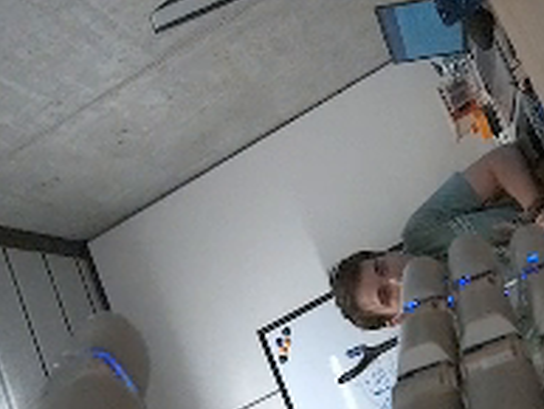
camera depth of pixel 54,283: 249 centimeters
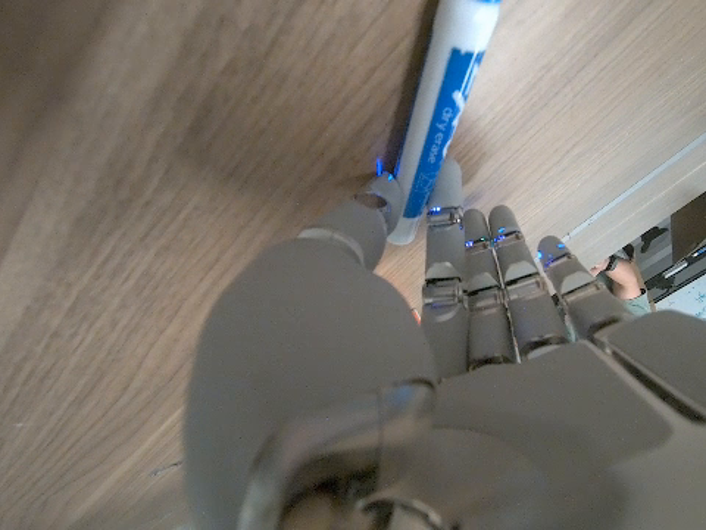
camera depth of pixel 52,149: 8 centimeters
